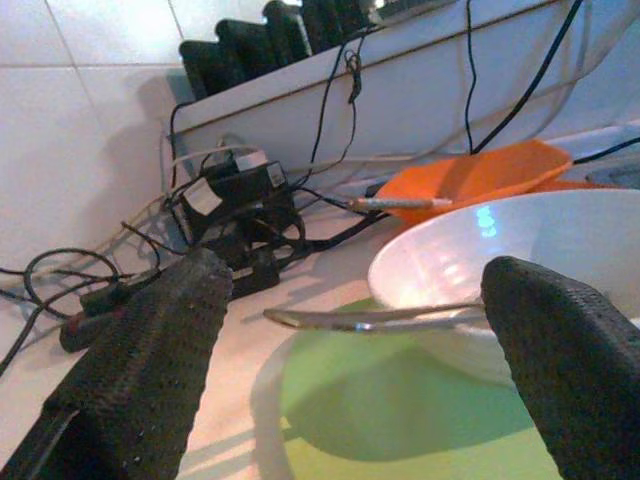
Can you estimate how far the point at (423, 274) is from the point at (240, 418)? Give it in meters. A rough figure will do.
~0.15 meters.
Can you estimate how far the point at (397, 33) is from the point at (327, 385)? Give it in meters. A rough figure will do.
~0.46 meters.
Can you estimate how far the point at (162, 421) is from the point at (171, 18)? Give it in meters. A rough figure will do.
~0.89 meters.
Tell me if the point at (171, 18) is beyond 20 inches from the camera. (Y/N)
Y.
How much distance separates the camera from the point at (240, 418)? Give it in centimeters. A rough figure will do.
~25 centimeters.
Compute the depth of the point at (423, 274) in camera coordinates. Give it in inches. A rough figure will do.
~10 inches.
